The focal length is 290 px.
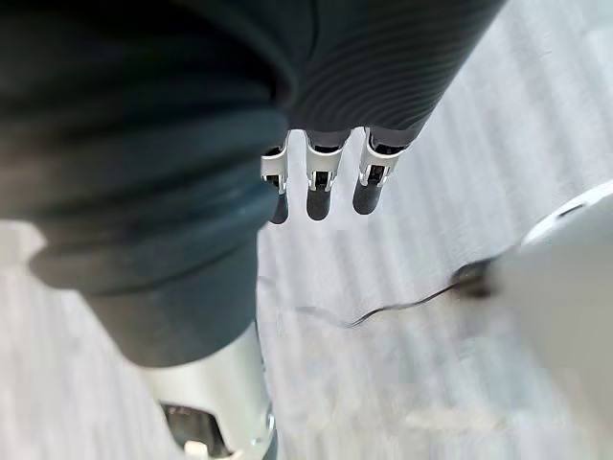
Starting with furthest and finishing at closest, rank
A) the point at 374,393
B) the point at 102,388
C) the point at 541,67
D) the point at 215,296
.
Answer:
the point at 102,388
the point at 374,393
the point at 541,67
the point at 215,296

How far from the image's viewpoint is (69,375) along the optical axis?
1054 mm

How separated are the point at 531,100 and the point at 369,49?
582 millimetres

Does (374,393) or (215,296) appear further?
(374,393)

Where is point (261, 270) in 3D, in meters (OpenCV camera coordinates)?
(-0.090, 0.070, 0.705)

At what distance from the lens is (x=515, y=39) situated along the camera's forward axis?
47.8cm

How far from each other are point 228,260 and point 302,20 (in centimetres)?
4.8

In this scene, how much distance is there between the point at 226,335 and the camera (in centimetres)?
6.6

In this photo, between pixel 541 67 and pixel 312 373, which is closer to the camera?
pixel 541 67

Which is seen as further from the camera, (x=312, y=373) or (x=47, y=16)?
(x=312, y=373)

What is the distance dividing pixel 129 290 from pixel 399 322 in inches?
22.77

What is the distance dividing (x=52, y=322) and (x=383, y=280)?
4.143ft

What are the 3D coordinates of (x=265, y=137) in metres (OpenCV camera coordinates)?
(-0.007, -0.022, 0.061)

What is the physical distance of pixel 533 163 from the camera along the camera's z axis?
469mm

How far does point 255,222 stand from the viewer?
0.067m

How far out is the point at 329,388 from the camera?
626 millimetres

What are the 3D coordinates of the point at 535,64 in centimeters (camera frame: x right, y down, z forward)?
(39.0, -29.2, 46.7)

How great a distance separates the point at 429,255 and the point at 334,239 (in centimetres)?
18.9

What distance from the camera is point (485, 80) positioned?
0.499 m

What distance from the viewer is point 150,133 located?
46 millimetres

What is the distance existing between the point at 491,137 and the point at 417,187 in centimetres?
14.1

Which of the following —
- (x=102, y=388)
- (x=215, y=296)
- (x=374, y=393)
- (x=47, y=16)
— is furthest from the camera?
(x=102, y=388)

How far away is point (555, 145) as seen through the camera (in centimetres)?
45.7
